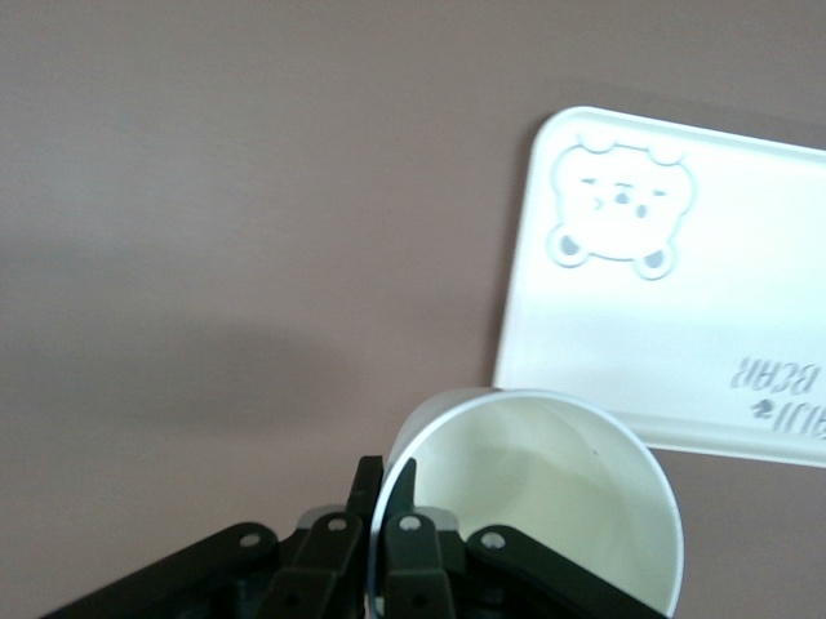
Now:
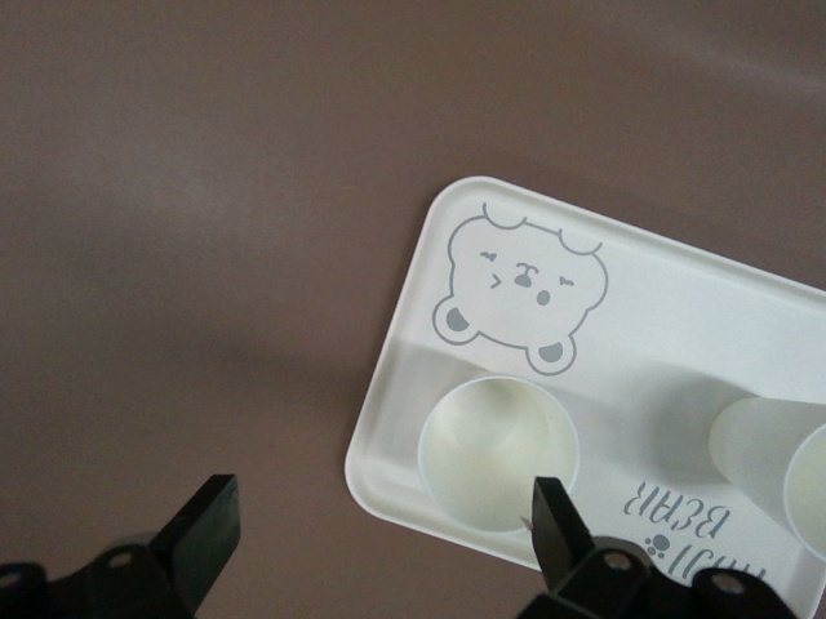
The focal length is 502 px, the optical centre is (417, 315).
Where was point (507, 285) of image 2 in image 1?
[609, 205]
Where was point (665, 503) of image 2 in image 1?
[765, 372]
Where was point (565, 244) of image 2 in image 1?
[654, 158]
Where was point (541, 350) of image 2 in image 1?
[645, 259]
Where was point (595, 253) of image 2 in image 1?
[680, 162]
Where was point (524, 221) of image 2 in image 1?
[615, 143]
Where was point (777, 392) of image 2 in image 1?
out of view
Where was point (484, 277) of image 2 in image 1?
[588, 202]
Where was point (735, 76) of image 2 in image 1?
out of view
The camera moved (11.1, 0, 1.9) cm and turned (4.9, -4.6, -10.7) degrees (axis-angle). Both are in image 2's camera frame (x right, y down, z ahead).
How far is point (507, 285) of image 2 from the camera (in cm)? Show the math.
Match in image 1: (609, 205)
Lens distortion: small
Without the rotation = (609, 205) rotated by (-4.9, 4.6, 10.7) degrees = (668, 288)
Parallax in x = 668 − 507 = 161 px
Pixels from centre = 668 − 417 = 251 px
Depth = (focal length × move right − pixels from centre × move ahead) / parallax = (502 × 11.1 − 251 × 1.9) / 161 = (5572.2 − 476.9) / 161 = 5095.3 / 161 = 31.6 cm
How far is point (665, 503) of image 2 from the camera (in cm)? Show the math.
Match in image 1: (765, 372)
Lens distortion: small
Without the rotation = (765, 372) rotated by (-4.9, 4.6, 10.7) degrees = (813, 494)
Parallax in x = 813 − 665 = 148 px
Pixels from centre = 813 − 417 = 396 px
Depth = (focal length × move right − pixels from centre × move ahead) / parallax = (502 × 11.1 − 396 × 1.9) / 148 = (5572.2 − 752.4) / 148 = 4819.8 / 148 = 32.6 cm
